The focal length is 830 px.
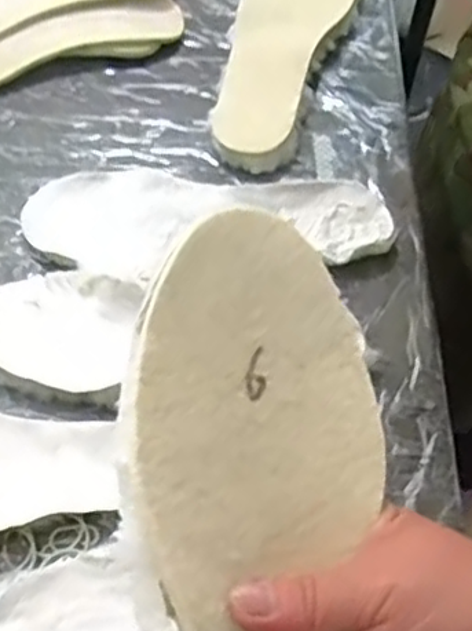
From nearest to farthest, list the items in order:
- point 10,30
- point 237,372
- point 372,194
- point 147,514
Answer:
point 147,514 < point 237,372 < point 372,194 < point 10,30

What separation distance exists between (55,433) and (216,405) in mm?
280

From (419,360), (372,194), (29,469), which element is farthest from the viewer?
(372,194)

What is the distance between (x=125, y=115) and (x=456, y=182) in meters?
0.318

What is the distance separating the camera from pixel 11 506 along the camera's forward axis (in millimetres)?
514

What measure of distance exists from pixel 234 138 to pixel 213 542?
1.572 feet

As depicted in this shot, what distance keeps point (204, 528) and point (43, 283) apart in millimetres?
370

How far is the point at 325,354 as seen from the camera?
0.302 m

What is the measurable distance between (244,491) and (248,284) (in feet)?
0.240

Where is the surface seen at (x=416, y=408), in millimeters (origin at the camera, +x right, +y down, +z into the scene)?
(127, 66, 576)

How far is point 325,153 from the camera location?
0.704 m

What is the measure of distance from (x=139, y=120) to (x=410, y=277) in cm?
26.4

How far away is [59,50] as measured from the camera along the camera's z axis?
0.742 meters

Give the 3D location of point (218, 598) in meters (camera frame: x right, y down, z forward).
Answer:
(-0.006, 0.094, 0.266)

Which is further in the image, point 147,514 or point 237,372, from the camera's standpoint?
point 237,372

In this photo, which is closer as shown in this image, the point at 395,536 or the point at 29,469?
the point at 395,536

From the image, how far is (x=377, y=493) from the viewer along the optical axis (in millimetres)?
294

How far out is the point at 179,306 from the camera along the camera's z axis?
28.4 cm

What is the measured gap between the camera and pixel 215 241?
0.295m

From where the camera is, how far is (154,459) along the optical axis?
26.7 centimetres

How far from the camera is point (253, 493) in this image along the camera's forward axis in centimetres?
28.1

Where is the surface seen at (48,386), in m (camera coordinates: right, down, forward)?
(-0.128, 0.049, 0.565)

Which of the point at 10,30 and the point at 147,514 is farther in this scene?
the point at 10,30
